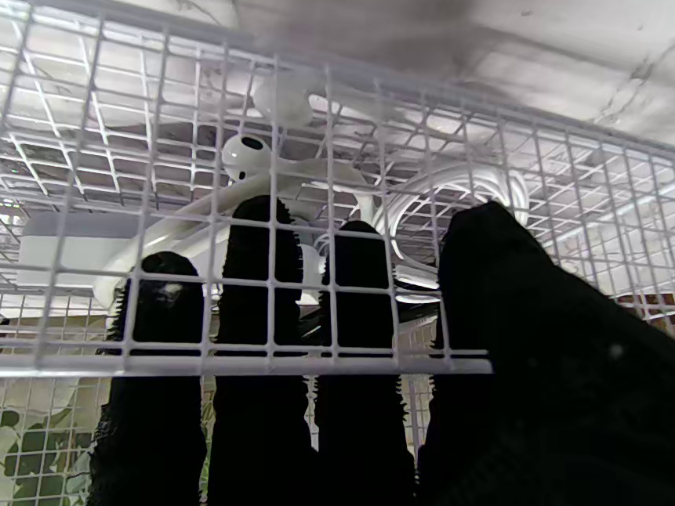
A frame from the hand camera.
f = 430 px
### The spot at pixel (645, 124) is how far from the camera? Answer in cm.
18.5 cm

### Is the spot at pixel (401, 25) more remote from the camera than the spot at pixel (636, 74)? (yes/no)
No

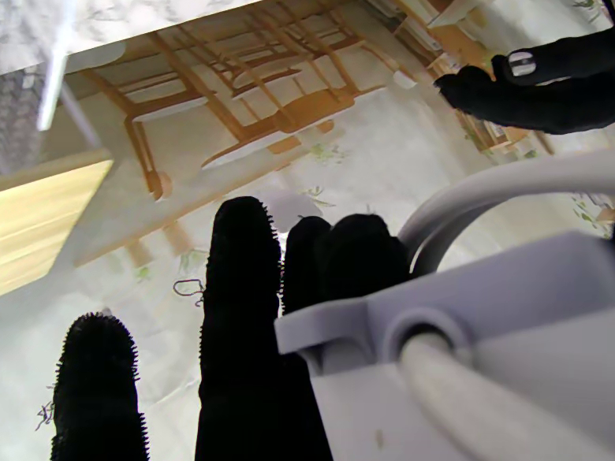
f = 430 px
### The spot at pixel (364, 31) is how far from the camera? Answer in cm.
96.0 cm

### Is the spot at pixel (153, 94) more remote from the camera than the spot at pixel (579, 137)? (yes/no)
No

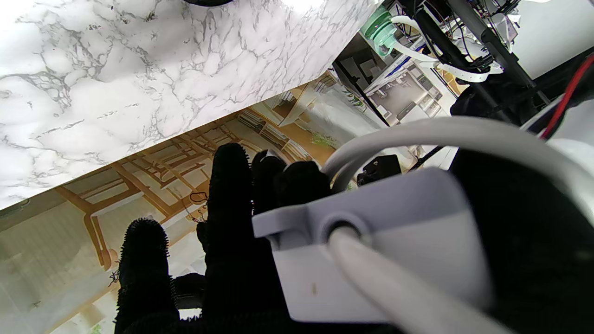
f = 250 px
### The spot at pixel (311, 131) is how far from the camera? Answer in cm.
117.7 cm

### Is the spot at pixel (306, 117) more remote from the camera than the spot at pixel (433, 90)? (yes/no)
No

